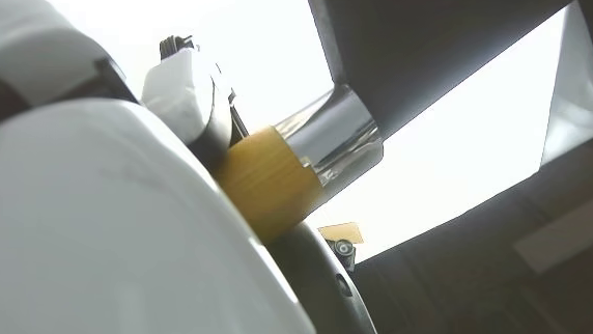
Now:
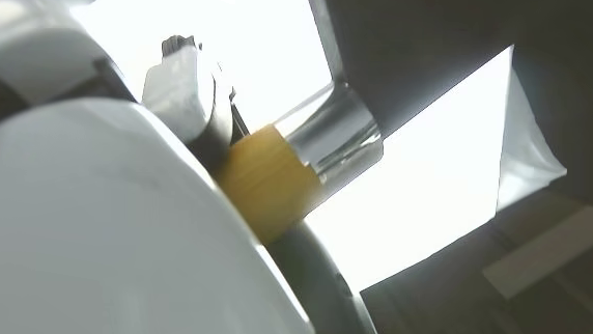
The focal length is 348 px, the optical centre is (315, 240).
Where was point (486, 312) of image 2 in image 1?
[513, 287]
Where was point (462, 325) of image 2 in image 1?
[487, 299]
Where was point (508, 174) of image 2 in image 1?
[559, 120]
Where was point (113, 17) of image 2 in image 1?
out of view
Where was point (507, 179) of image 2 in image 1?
[557, 127]
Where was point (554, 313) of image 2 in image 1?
[586, 290]
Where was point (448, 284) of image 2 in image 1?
[473, 257]
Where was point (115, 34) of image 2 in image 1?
out of view
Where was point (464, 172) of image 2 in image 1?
[508, 116]
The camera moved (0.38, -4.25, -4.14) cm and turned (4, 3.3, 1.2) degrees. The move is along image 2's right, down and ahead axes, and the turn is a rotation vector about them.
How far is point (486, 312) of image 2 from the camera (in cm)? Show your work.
Same point in image 1: (513, 287)
Lens distortion: small
With the camera's turn undone = (513, 287) rotated by (-4, -3.3, -1.2) degrees = (490, 306)
Disparity in y = 306 − 312 = -6 px, too small to triangulate
Depth ≈ 181.8 cm
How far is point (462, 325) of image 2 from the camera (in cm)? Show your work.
Same point in image 1: (487, 299)
Lens distortion: small
With the camera's turn undone = (487, 299) rotated by (-4, -3.3, -1.2) degrees = (466, 319)
Disparity in y = 319 − 325 = -6 px, too small to triangulate
Depth ≈ 184.9 cm
